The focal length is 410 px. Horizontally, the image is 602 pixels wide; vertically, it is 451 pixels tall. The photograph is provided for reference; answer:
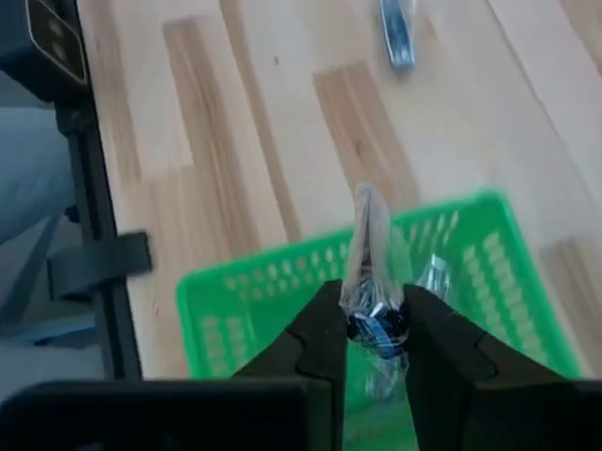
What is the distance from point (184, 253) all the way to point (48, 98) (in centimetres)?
13.4

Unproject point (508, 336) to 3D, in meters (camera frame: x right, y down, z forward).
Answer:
(0.100, 0.053, 0.186)

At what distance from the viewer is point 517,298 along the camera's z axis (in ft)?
0.566

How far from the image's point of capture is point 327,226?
240 millimetres

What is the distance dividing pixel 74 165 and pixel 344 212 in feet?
0.576

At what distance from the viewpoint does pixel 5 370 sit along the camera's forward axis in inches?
20.08

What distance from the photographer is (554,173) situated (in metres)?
0.231

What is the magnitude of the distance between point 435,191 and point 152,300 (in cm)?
17.8

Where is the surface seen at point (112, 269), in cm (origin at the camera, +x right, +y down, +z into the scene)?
(-10.6, 2.5, 24.0)

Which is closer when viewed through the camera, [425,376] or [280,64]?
[425,376]

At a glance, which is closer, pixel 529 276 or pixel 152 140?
pixel 529 276

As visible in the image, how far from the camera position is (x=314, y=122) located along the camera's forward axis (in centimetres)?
25.9

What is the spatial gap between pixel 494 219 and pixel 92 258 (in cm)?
21.8

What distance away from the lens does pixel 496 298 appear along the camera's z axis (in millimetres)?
189

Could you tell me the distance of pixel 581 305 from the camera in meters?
0.210

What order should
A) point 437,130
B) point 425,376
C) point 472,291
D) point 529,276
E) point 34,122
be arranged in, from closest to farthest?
point 425,376, point 529,276, point 472,291, point 437,130, point 34,122

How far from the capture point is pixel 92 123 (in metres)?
0.277

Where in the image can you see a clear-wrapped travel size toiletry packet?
(371, 244)
